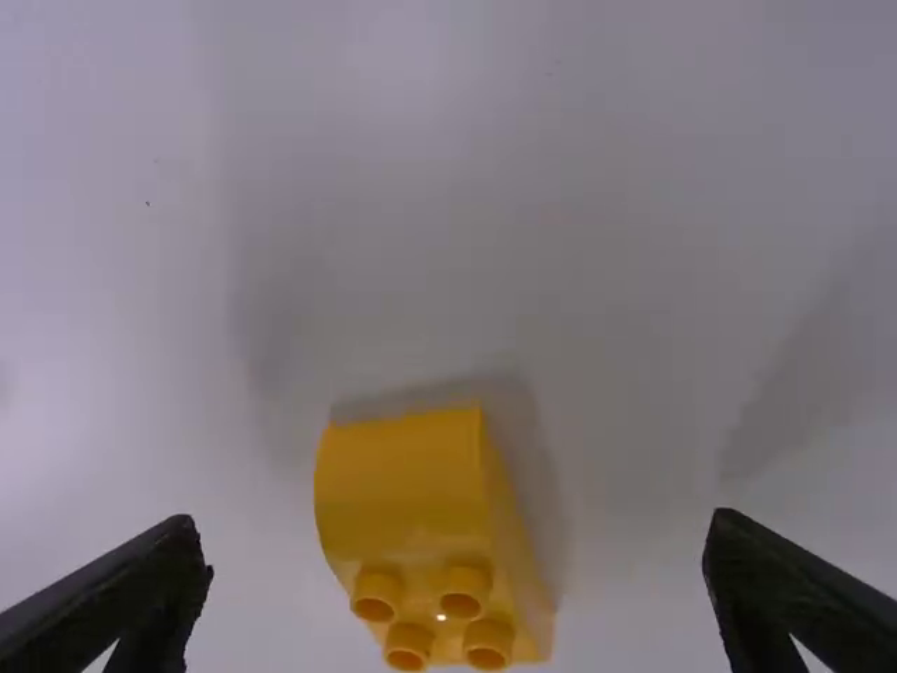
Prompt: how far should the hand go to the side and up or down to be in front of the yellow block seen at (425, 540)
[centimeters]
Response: left by 0.5 centimeters and up by 0.5 centimeters

